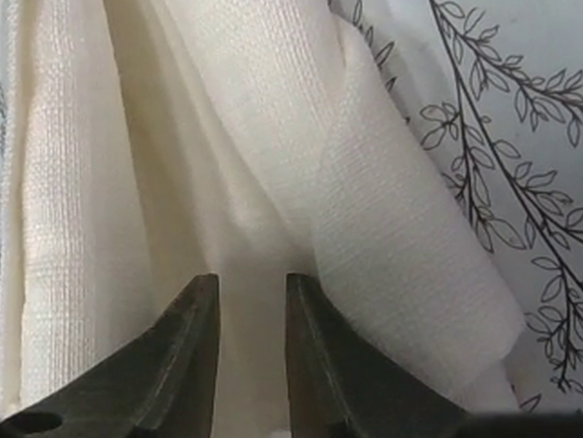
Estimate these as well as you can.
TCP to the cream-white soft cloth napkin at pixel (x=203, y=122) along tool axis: 0.03 m
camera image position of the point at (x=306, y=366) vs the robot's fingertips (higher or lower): Lower
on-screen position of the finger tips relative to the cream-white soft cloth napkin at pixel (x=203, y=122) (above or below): Below
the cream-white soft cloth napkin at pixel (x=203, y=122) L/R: Left
